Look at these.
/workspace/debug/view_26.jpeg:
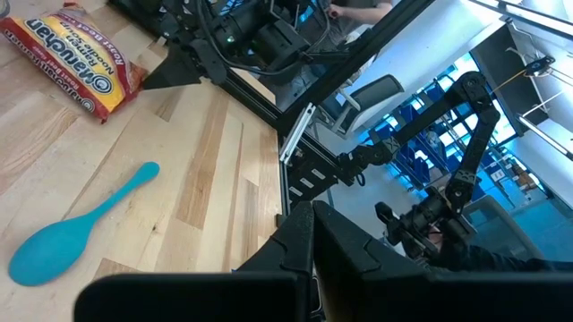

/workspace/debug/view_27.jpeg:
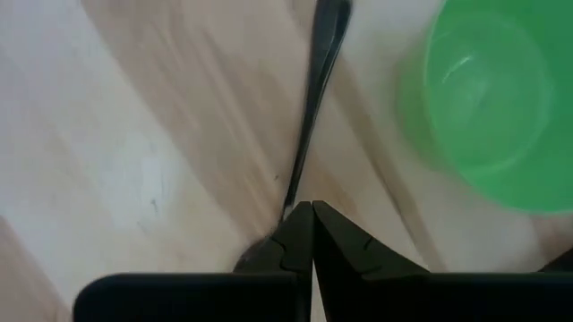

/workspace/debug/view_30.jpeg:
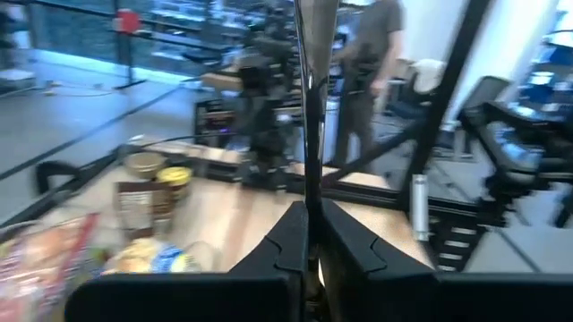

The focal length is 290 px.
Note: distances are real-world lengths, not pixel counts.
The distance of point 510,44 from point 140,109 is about 438 centimetres.
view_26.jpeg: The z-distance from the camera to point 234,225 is 40 centimetres.
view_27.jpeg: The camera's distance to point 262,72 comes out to 16 centimetres.
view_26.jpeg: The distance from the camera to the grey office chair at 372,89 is 278 centimetres.
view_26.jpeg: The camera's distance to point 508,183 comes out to 417 centimetres.
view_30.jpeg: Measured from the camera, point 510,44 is 300 centimetres away.
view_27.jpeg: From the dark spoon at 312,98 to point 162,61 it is 8 centimetres.
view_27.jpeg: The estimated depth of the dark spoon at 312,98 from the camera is 16 centimetres.
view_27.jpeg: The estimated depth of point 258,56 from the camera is 16 centimetres.
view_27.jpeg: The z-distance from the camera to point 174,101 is 15 centimetres.
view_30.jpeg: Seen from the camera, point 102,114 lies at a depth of 340 centimetres.
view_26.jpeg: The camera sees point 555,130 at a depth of 396 centimetres.
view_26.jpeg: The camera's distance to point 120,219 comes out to 29 centimetres.
